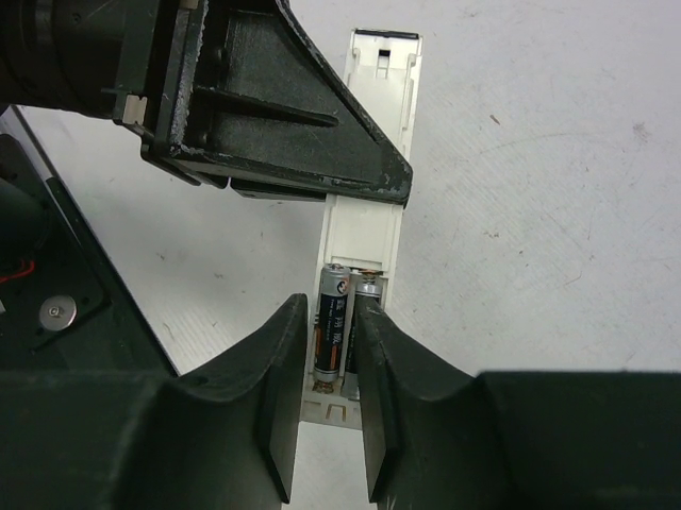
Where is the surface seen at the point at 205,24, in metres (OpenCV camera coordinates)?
(-0.043, -0.074, 0.135)

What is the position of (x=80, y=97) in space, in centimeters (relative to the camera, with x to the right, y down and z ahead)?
(-10.2, -6.2, 16.3)

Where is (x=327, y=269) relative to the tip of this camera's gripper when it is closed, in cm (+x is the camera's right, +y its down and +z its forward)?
(-0.1, -1.3, 0.3)

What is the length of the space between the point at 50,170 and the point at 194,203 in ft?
0.460

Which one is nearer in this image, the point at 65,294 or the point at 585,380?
the point at 585,380

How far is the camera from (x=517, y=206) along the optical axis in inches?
13.82

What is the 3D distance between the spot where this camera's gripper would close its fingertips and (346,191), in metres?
0.041

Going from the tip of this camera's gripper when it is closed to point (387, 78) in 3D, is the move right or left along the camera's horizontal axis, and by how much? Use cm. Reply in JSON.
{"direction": "right", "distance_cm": 2.1}

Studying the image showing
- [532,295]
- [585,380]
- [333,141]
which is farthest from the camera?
[532,295]

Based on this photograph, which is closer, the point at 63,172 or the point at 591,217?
the point at 591,217

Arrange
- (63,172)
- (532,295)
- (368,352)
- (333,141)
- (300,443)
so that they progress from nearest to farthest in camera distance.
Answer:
(368,352), (333,141), (300,443), (532,295), (63,172)

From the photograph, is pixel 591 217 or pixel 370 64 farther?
pixel 591 217

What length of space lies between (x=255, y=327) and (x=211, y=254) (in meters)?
0.073

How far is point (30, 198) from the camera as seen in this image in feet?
1.101

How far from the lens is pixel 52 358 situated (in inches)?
12.59

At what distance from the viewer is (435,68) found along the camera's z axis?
1.308 feet

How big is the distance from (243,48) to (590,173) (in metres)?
0.329

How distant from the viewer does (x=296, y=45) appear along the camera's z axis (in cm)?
14.6

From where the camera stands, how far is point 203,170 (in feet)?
0.491

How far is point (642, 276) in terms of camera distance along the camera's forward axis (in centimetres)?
32.9

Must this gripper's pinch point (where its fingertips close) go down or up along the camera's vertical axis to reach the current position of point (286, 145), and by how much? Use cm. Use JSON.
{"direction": "up", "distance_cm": 5.7}

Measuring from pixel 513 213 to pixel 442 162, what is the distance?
0.244ft

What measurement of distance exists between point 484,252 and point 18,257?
0.375 metres

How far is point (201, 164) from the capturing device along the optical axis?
141 mm

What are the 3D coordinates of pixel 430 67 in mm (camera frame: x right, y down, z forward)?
(88, -179, 399)

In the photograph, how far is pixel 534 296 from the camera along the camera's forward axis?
1.070 ft

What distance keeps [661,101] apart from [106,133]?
0.511 m
